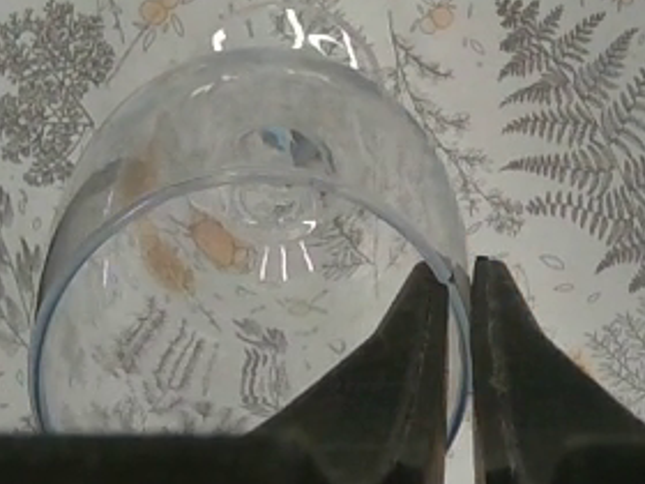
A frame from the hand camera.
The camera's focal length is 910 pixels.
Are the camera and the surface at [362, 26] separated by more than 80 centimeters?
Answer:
no
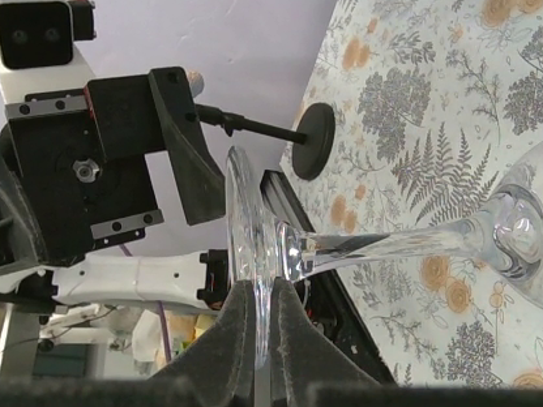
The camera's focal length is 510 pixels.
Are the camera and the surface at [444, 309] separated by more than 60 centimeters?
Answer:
no
